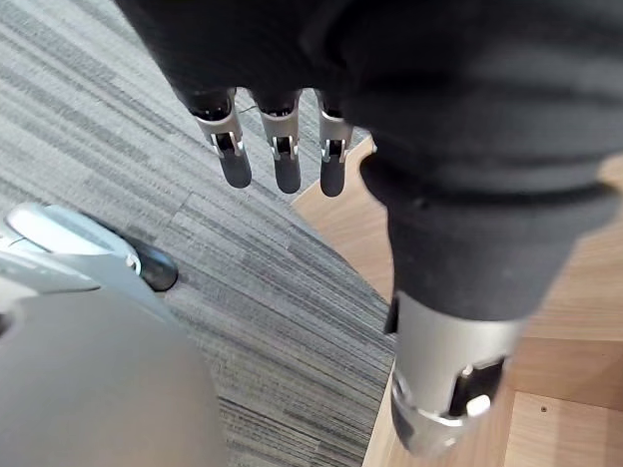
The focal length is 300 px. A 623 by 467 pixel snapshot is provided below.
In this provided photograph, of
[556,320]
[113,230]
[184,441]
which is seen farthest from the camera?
[113,230]

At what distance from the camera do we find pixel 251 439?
55.0 cm

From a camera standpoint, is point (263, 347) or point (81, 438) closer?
point (81, 438)

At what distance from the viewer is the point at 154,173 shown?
0.586 m

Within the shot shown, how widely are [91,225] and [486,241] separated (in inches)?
23.98

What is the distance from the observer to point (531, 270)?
4.7cm

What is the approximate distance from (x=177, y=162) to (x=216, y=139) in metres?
0.517

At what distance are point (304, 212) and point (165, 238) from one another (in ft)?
0.867

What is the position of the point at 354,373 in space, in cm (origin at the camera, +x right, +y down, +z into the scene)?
(10.0, 31.9, 67.4)

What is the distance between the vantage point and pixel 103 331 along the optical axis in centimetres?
17.6

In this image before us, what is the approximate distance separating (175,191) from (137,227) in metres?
0.095

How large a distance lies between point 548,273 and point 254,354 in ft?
1.986

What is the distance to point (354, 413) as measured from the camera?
0.652m

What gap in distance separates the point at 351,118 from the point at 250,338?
0.597 meters

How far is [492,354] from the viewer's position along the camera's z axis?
0.200ft

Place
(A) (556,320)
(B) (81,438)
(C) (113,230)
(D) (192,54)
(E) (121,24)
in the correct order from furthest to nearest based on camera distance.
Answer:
(E) (121,24)
(C) (113,230)
(A) (556,320)
(B) (81,438)
(D) (192,54)

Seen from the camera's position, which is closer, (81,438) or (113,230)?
(81,438)

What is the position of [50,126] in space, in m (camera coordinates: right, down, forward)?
(-0.436, -0.179, 0.531)

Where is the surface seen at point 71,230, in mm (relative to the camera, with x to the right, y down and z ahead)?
(-378, -5, 496)

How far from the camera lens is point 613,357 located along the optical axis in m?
0.422

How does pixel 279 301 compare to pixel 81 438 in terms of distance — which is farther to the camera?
pixel 279 301

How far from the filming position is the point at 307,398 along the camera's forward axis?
613 millimetres

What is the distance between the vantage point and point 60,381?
130mm
